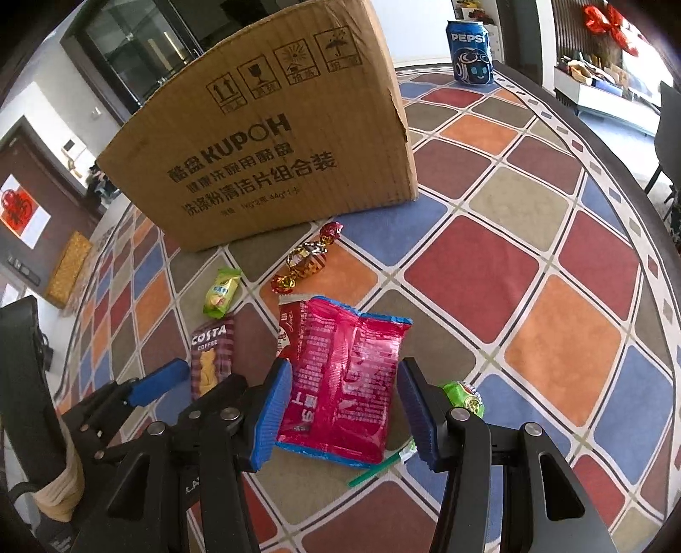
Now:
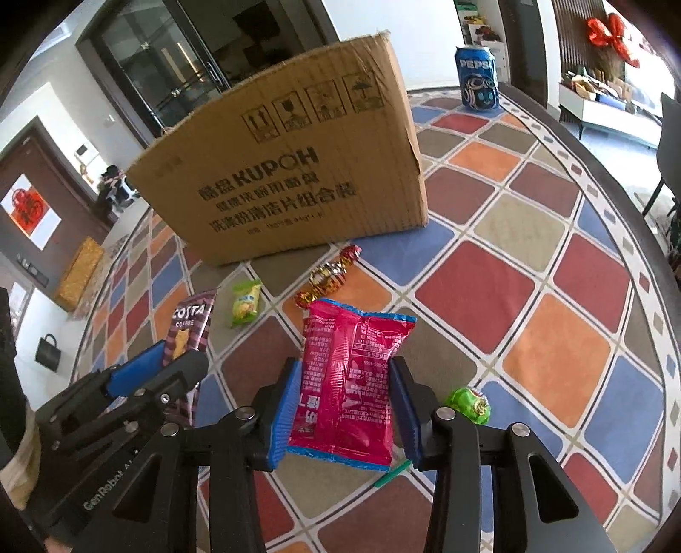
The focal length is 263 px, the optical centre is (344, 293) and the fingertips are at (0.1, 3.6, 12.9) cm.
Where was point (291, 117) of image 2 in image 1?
[259, 83]
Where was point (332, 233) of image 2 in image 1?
[311, 210]
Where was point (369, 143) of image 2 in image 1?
[347, 107]
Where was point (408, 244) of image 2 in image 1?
[396, 220]
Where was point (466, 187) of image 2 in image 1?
[459, 160]
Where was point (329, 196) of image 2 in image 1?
[305, 168]
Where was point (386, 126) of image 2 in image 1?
[366, 87]
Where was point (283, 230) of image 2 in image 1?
[259, 209]
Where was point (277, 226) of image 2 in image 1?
[252, 205]
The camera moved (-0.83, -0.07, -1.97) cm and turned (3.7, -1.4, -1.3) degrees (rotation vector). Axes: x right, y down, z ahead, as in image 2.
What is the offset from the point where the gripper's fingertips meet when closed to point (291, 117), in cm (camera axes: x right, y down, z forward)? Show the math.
Same point in image 1: (259, 83)
Lens distortion: too large to triangulate
Estimated depth ≈ 12.5 cm
Right of the camera ≈ -3.1 cm
Down from the camera ≈ -10.1 cm
Offset = (right, down, depth) - fingertips = (-3.1, -10.1, 12.5) - (0.1, 3.6, 12.9) = (-3.2, -13.7, -0.4) cm
Between the fingers? no
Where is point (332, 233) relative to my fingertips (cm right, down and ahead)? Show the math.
Same point in image 1: (311, 210)
Lens distortion: small
Corrected for the turn = (311, 210) rotated by (-3.7, 1.4, 1.3) degrees = (320, 228)
Shift in x = 320 - 332 = -12 px
Pixels from centre = 320 - 344 = -24 px
Depth = (focal length * move right - pixels from centre * move ahead) / shift = (263 * (-0.83) - (-24) * (-1.97)) / (-12) = (-218.29 - 47.28) / (-12) = -265.57 / (-12) = 22.1 cm
Right of the camera = (x - centre x) * depth / focal length = (332 - 344) * 22.1 / 263 = -1.0 cm
Down from the camera = (y - centre y) * depth / focal length = (233 - 293) * 22.1 / 263 = -5.0 cm
Offset = (right, down, depth) - fingertips = (-1.0, -5.0, 22.1) - (0.1, 3.6, 12.9) = (-1.1, -8.6, 9.2) cm
Between the fingers? no
